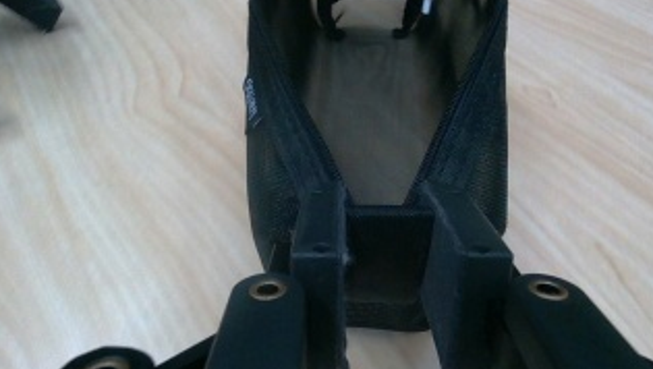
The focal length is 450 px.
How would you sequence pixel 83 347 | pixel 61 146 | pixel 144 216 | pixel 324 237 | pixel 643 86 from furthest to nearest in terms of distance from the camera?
pixel 643 86
pixel 61 146
pixel 144 216
pixel 83 347
pixel 324 237

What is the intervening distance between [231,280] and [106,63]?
0.17 m

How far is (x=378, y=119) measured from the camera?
0.759 feet

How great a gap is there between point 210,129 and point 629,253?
200mm

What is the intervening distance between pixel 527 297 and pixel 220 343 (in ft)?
0.15

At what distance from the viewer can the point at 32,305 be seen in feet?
0.57

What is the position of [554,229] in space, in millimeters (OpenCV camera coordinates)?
(98, 19, 191)

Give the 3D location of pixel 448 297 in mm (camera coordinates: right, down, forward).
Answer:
(22, 20, 79)

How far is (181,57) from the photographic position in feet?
0.90

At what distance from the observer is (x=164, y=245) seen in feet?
0.62

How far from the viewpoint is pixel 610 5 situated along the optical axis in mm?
305

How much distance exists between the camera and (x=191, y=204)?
20.3 cm

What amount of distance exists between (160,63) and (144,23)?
1.86 inches

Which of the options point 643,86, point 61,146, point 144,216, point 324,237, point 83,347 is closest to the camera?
point 324,237

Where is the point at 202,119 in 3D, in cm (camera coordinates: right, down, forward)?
(-6.5, -3.4, 23.8)

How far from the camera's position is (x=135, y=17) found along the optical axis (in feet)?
0.99

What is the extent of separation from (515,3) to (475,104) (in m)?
0.21

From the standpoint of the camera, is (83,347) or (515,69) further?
(515,69)

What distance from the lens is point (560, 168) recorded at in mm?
213

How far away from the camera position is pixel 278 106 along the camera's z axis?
0.459 ft

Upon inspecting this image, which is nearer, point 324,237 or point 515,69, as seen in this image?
point 324,237

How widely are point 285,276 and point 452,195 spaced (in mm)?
41

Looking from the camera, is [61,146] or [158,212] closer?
[158,212]
